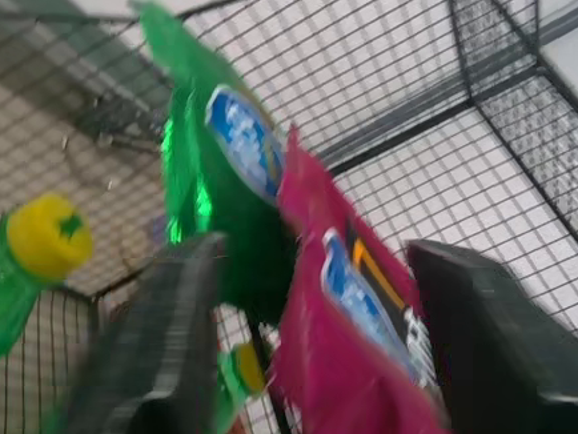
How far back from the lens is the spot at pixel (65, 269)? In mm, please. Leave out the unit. 182
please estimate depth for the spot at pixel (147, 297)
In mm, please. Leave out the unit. 75
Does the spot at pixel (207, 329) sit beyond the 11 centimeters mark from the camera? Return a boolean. false
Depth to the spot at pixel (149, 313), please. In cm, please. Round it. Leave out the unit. 7
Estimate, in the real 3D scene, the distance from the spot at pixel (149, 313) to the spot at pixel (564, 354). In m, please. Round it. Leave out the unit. 0.05
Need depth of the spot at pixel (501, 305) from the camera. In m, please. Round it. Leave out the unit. 0.08
